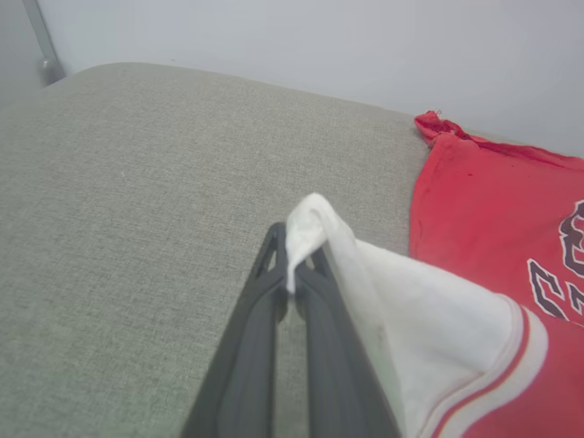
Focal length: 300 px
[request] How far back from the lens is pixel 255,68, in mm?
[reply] 583 mm
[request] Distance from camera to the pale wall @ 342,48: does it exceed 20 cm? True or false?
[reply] true
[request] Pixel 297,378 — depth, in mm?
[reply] 154 mm
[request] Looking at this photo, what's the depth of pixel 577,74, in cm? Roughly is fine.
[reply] 48 cm
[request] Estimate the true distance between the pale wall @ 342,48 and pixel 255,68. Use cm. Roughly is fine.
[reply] 17 cm
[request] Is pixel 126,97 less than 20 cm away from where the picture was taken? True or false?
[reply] false
